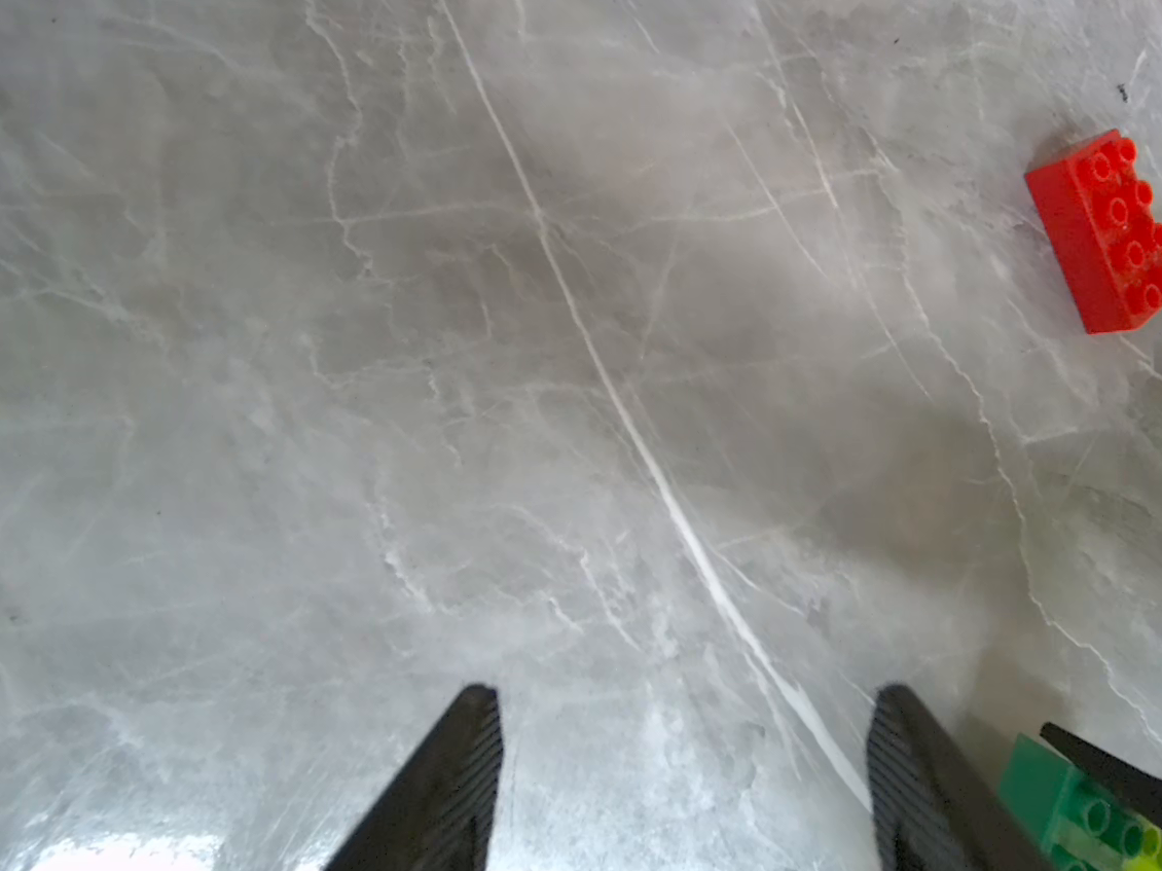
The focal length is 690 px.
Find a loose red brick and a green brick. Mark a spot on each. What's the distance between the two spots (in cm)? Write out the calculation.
Loose red brick: at (1104, 231), depth ≈ 25.1 cm
Green brick: at (1073, 813), depth ≈ 19.0 cm
Gap in the image plane ≈ 16.5 cm
Depth gap = 25.1 − 19.0 = 6.1 cm
Distance = √(gap in the image plane² + depth gap²) = √(16.5² + 6.1²) = 17.6 cm
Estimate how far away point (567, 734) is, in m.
0.179
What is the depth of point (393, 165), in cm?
17.4
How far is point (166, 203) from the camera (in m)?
0.155
